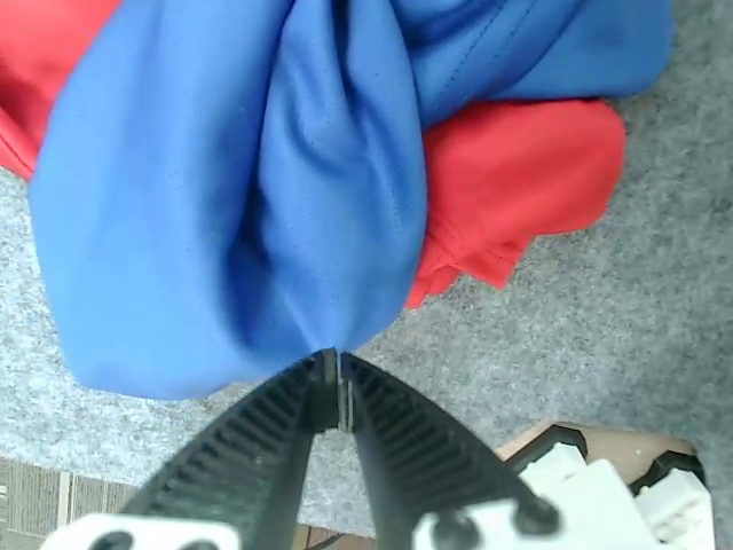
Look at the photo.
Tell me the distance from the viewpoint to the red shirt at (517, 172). ~0.15 metres.
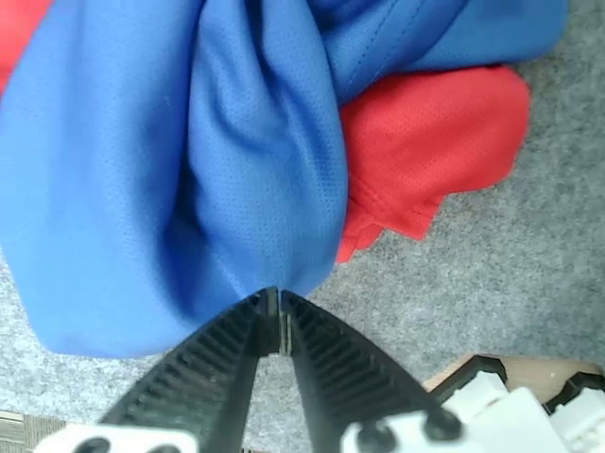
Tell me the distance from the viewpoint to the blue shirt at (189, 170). ~0.12 metres.
